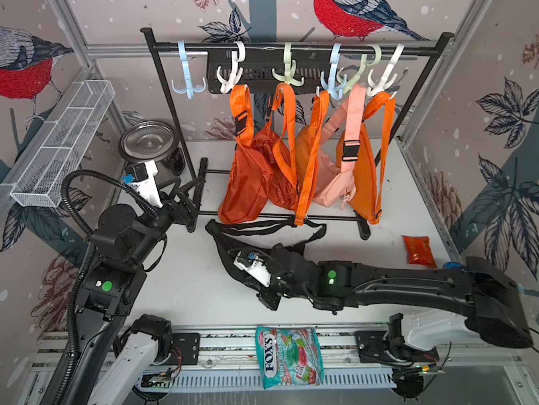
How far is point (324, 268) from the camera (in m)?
0.580
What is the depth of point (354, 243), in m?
0.945
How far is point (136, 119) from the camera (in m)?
1.196
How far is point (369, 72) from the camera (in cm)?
70.7
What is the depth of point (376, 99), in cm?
71.3
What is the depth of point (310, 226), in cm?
96.7
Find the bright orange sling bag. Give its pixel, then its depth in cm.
(369, 173), 89.5 cm
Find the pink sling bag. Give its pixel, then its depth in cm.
(336, 187), 85.7 cm
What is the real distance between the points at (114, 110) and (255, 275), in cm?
85.8
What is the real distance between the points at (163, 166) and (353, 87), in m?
0.661
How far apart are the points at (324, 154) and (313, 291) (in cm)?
59.0
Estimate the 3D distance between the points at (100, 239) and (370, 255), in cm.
77.7
